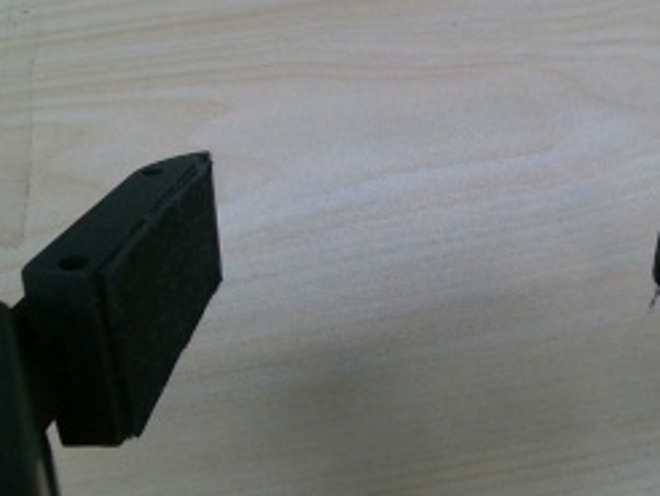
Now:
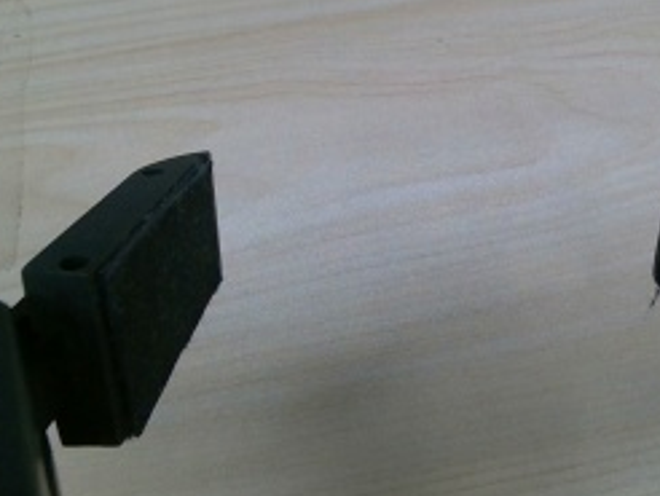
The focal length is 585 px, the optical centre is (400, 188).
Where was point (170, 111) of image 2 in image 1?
[180, 91]
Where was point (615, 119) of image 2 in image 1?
[632, 107]
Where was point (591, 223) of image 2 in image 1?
[606, 213]
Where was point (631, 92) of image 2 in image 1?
[649, 81]
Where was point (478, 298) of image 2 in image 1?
[491, 286]
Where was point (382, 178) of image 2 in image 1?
[395, 163]
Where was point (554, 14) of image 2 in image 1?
[571, 0]
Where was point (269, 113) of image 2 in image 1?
[281, 95]
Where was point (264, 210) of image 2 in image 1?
[275, 193]
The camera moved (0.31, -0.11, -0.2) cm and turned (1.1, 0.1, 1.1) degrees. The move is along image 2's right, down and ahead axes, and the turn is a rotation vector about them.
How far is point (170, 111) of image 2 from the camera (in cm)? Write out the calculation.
Match in image 1: (180, 91)
Lens distortion: small
Corrected for the turn = (180, 91) rotated by (-1.1, -0.1, -1.1) degrees = (178, 107)
Shift in x = 178 − 170 = 8 px, too small to triangulate
Depth ≈ 17.1 cm
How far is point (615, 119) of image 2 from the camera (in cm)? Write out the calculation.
Match in image 1: (632, 107)
Lens distortion: small
Corrected for the turn = (632, 107) rotated by (-1.1, -0.1, -1.1) degrees = (629, 114)
Shift in x = 629 − 615 = 14 px
Pixels from centre = 629 − 400 = 229 px
Depth = (focal length × move right − pixels from centre × move ahead) / shift = (585 × 0.31 − 229 × (-0.2)) / 14 = (181.35 − (-45.8)) / 14 = 227.15 / 14 = 16.2 cm
